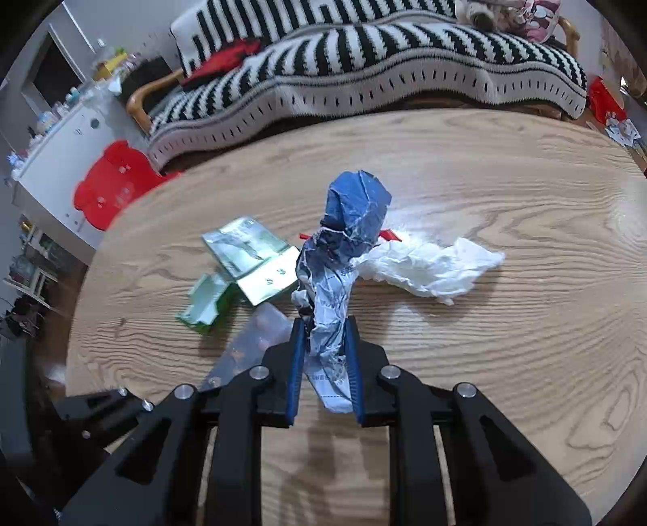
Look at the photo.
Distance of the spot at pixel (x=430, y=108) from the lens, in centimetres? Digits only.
54.6
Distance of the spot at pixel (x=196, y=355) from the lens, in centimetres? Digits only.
20.0
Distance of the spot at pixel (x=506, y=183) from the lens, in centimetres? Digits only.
18.6
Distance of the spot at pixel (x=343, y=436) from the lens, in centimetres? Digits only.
13.8
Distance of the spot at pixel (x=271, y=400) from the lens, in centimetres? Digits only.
6.8
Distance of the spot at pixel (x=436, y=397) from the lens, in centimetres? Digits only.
6.9
